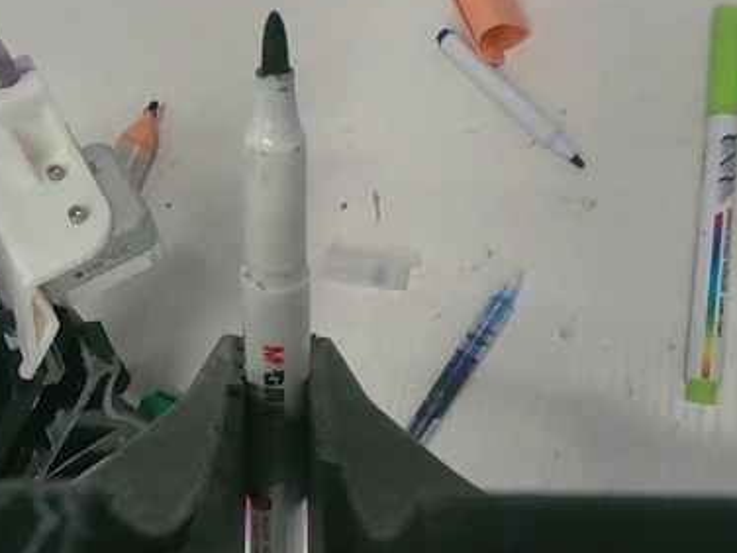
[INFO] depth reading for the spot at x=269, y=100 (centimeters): 9
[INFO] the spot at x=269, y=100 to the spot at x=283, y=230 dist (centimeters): 2
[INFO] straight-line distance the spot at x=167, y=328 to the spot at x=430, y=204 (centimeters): 15
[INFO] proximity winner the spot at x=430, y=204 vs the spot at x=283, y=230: spot at x=283, y=230
